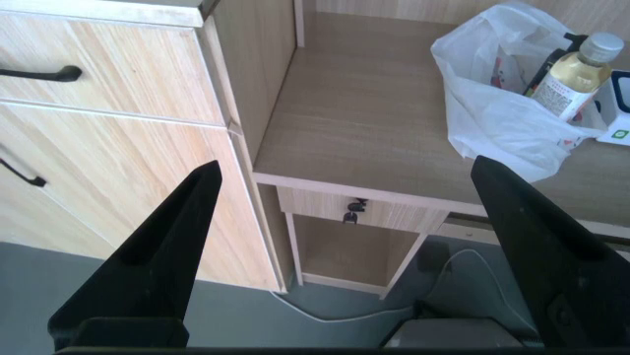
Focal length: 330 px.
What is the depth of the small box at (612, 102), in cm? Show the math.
Real size ≈ 11.1 cm
Edges: (612, 72), (612, 142)
Size in pixels = 142 - 72 = 70 px
Depth = focal length · real size / size in pixels = 330 · 11.1 / 70 = 52.3 cm
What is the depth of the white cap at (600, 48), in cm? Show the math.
Real size ≈ 3.6 cm
Edges: (592, 60), (610, 34)
Size in pixels = √((610 - 592)² + (60 - 34)²) = 32 px
Depth = focal length · real size / size in pixels = 330 · 3.6 / 32 = 37.1 cm
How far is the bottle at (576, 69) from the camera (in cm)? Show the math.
Real size ≈ 5.7 cm
Edges: (562, 57), (598, 87)
Size in pixels = √((598 - 562)² + (87 - 57)²) = 47 px
Depth = focal length · real size / size in pixels = 330 · 5.7 / 47 = 40.0 cm
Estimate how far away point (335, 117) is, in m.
0.55
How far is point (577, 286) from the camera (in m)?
0.08
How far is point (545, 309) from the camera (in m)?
0.09
